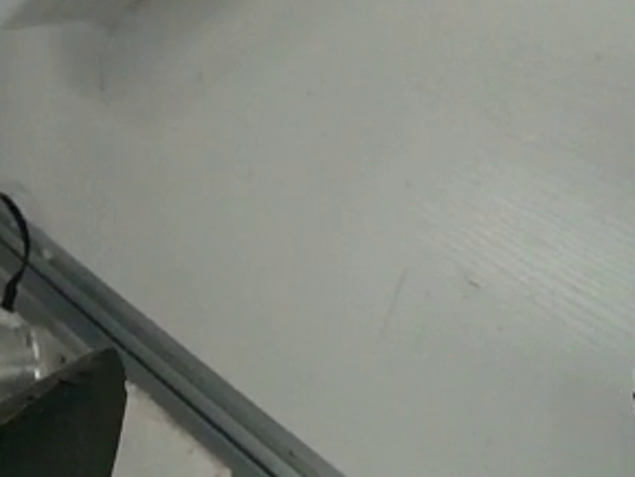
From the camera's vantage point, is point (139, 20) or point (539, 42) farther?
point (139, 20)

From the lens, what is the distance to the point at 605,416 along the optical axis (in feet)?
1.027

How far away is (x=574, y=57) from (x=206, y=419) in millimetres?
279

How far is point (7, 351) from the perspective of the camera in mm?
571

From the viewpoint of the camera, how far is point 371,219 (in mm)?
393

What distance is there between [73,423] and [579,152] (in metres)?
0.241

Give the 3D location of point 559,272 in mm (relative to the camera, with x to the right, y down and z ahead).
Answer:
(94, 13, 326)

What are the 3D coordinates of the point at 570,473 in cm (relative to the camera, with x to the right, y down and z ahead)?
(9.7, 9.1, 32.4)

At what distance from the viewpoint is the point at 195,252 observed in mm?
482

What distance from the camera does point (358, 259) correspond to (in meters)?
0.399

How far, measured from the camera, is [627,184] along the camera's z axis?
306 mm

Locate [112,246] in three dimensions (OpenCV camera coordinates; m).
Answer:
(-0.124, 0.005, 0.539)

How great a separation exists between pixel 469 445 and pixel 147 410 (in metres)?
0.222

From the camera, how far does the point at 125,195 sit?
0.527 meters

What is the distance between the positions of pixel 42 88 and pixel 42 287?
0.438 ft

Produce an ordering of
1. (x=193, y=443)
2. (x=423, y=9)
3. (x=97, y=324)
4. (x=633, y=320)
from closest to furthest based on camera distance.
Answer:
(x=633, y=320) → (x=423, y=9) → (x=193, y=443) → (x=97, y=324)

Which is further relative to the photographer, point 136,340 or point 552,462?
point 136,340

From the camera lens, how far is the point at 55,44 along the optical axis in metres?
0.580

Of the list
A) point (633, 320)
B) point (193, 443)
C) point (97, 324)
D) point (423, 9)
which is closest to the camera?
point (633, 320)

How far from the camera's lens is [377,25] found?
0.388m

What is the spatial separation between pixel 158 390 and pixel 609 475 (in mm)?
277

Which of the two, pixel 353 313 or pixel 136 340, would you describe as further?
pixel 136 340
